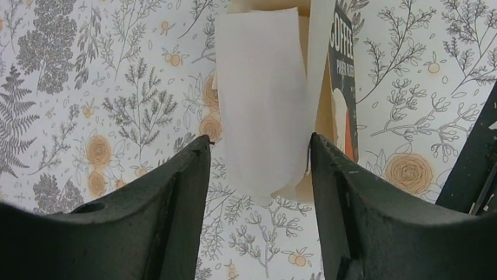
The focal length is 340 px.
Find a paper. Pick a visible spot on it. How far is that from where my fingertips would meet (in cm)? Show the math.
Where the fingertips would meet: pixel (259, 144), depth ≈ 14.9 cm
Paper: pixel (261, 83), depth ≈ 16.9 cm
Forward = object depth - fingertip depth = 16.9 - 14.9 = 2.0 cm
Right of the fingertips ≈ 0.1 cm
Down from the fingertips ≈ -2.8 cm
Straight-line distance = √(forward² + right² + down²) = √(2.0² + 0.1² + (-2.8)²) = 3.4 cm
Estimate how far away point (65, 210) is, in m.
0.440
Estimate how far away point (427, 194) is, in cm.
29.9
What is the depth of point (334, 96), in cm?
20.7
